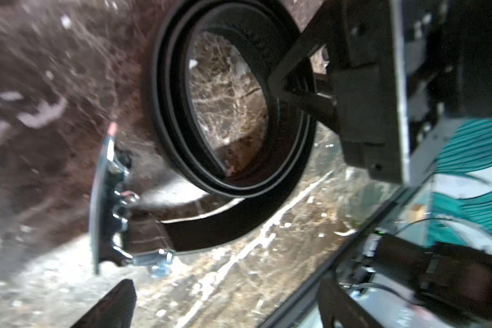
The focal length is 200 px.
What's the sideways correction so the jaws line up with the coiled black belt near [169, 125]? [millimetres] Left: 29 millimetres
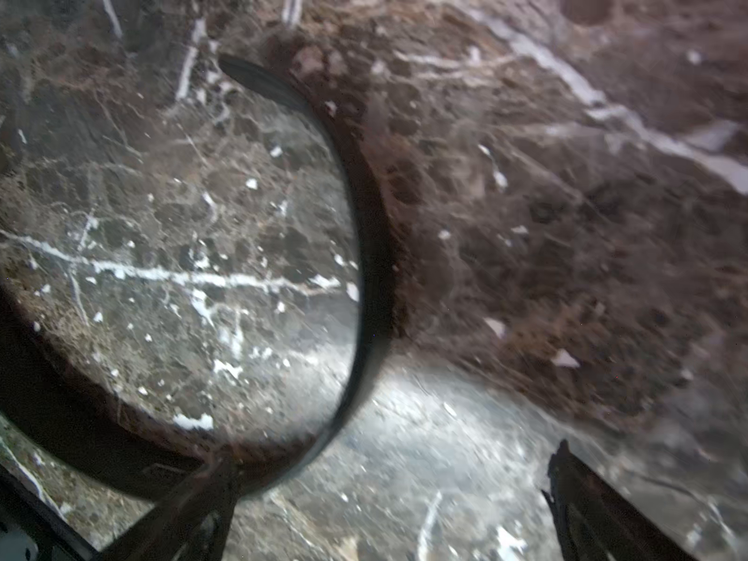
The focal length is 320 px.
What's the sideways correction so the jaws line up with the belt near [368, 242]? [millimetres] Left: 10 millimetres
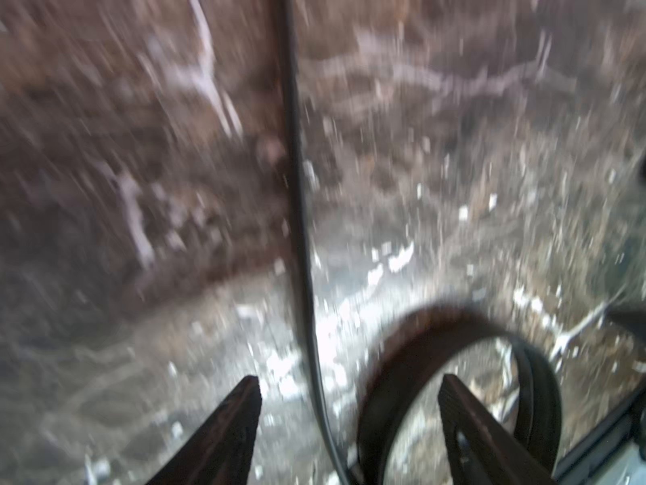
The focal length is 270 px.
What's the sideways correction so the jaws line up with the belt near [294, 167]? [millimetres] Left: 30 millimetres
